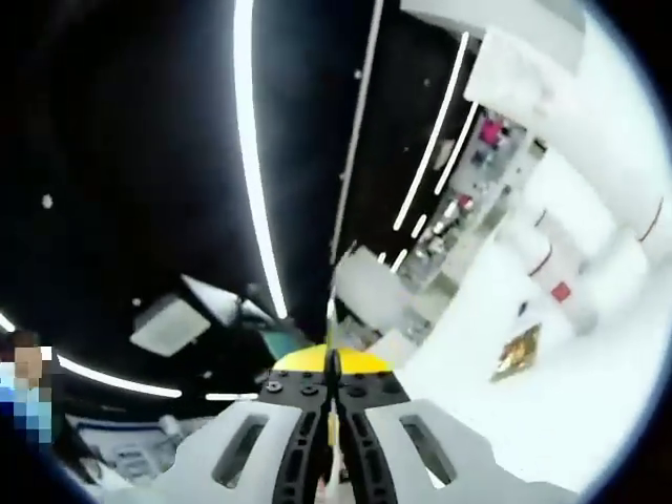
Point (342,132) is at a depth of 2.76 m.
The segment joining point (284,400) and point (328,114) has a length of 2.92 m.
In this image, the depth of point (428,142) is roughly 3.93 m.
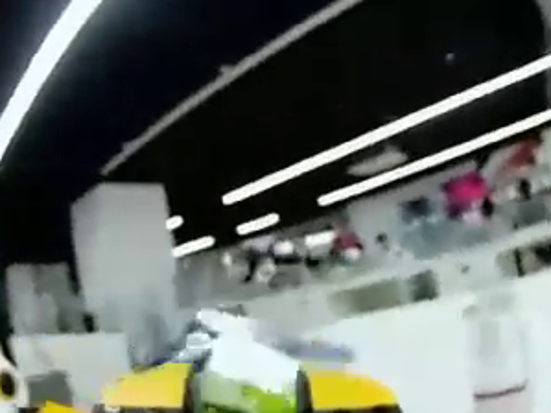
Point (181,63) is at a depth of 3.23 m.
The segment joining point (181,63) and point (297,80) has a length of 1.17 m.
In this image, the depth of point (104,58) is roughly 2.94 m.
